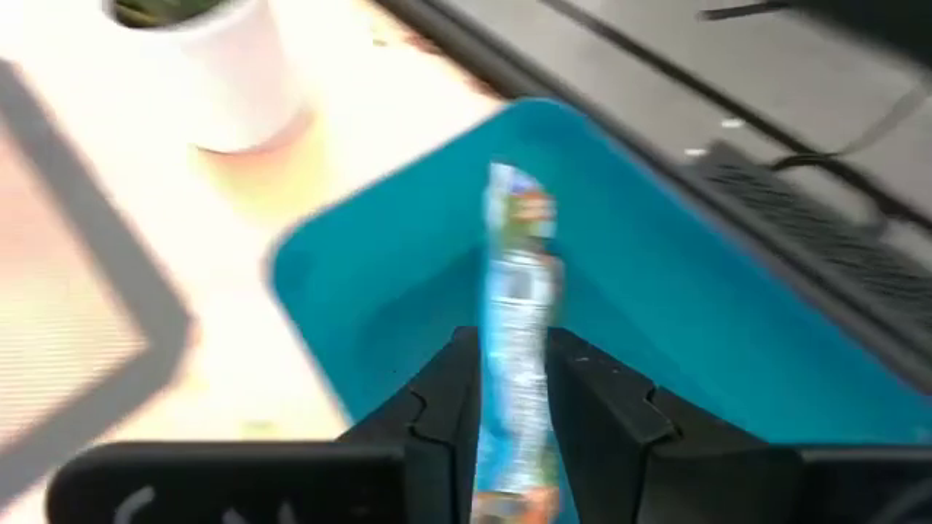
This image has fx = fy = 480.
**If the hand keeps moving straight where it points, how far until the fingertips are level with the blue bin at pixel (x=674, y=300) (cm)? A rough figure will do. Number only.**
8

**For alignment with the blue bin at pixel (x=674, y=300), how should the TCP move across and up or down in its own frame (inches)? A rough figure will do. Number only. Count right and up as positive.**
3, -1

